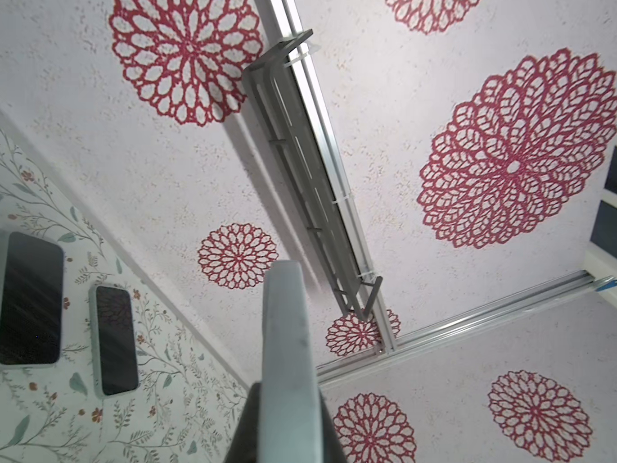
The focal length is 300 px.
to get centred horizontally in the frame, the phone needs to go right.
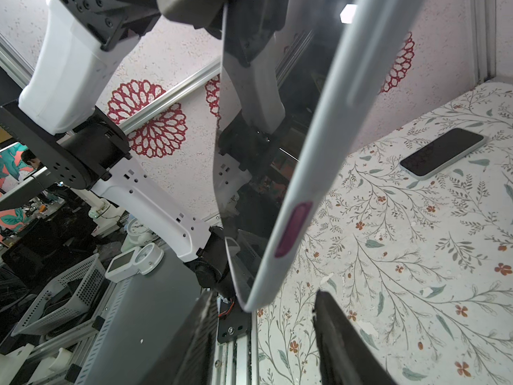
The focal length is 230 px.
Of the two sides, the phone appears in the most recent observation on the right.
